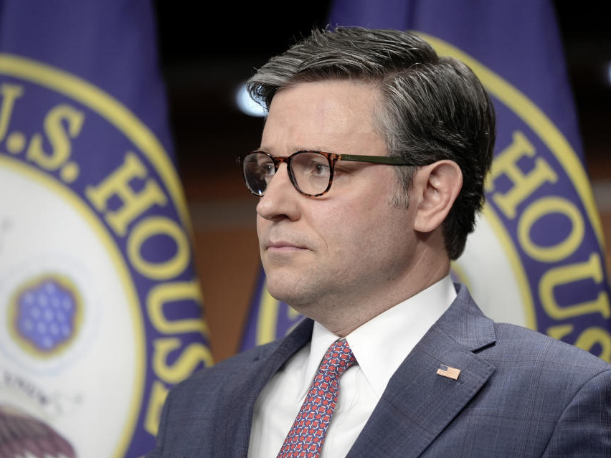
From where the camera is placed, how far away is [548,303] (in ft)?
13.2

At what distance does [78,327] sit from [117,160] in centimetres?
48

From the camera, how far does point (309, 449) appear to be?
2.73 m

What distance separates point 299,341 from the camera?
3.26 meters

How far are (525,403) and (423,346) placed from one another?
30 cm

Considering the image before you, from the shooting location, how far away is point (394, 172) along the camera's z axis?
295 centimetres

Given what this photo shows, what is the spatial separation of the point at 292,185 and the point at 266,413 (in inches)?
18.3

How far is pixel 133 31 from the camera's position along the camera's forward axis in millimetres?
4717

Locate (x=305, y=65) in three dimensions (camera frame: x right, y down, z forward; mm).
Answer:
(1, -302, 3067)

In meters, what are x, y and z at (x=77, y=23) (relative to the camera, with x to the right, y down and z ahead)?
(-0.64, -0.58, 4.69)

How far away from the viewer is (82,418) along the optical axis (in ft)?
14.2

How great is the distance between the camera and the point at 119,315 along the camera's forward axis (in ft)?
14.6

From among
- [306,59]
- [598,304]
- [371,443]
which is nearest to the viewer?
[371,443]

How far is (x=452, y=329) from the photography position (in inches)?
114

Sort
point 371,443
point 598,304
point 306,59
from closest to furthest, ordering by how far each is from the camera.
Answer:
point 371,443 < point 306,59 < point 598,304

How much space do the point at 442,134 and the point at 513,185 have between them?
3.66 ft

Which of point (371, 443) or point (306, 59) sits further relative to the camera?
point (306, 59)

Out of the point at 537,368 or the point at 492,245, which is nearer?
the point at 537,368

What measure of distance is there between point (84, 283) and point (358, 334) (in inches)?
64.1

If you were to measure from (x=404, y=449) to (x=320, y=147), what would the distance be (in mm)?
600

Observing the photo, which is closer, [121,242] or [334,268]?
[334,268]

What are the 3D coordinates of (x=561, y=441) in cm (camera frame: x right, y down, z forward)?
(37, 31, 243)

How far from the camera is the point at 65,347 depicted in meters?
4.35
